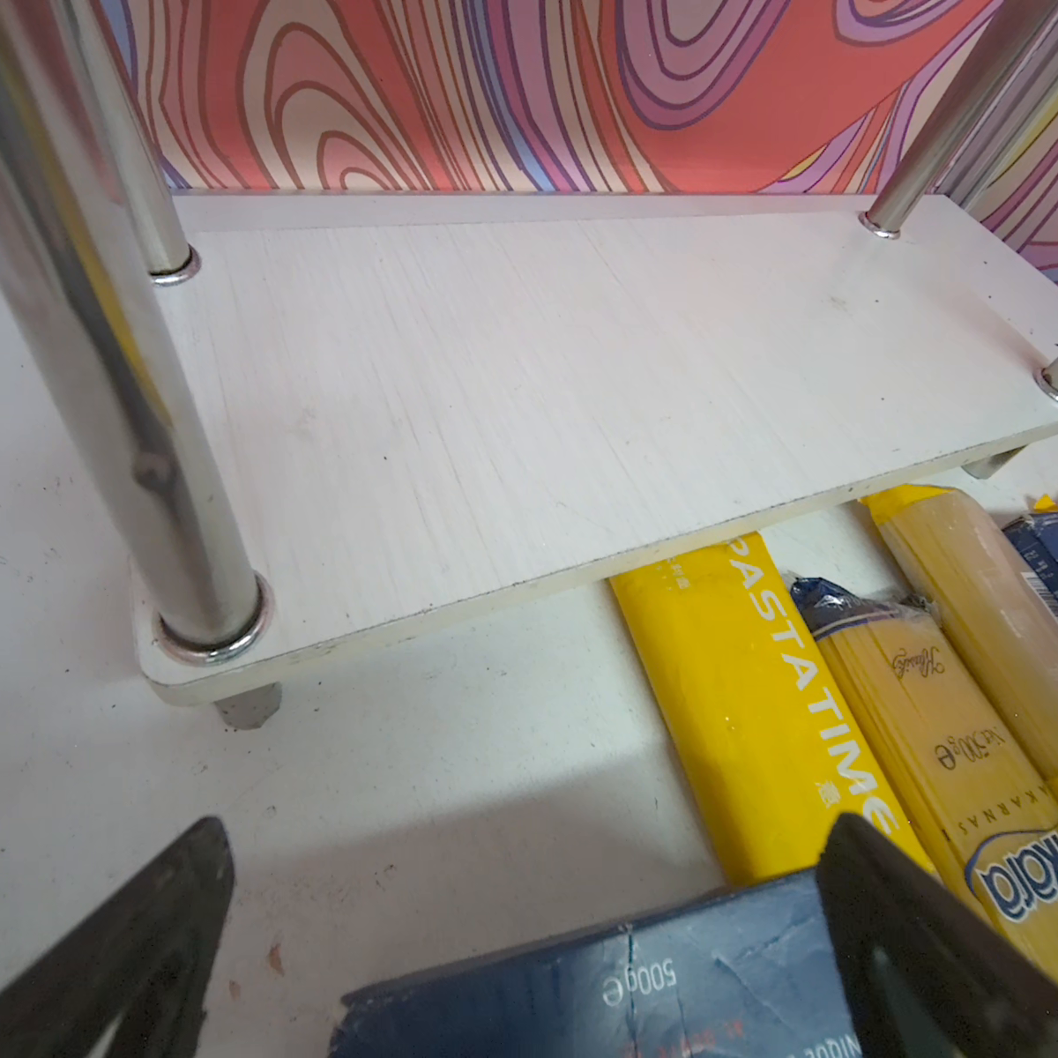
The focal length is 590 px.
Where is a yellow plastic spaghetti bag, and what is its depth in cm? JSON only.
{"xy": [767, 736], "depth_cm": 22.9}
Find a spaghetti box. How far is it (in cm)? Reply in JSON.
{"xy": [714, 975], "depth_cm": 14.1}
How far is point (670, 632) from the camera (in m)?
0.251
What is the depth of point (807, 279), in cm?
35.9
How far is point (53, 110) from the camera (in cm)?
7.2
